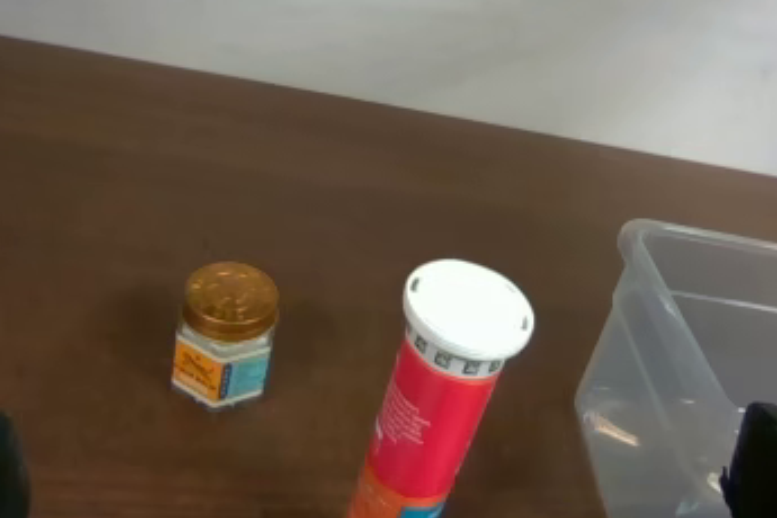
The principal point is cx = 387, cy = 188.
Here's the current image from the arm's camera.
<question>Can you work out the 3D position of the small gold-lidded jar relative to the camera? Please use x right, y forward, z up and give the numbers in inches.</question>
<answer>(-2.5, 11.8, -1.7)</answer>
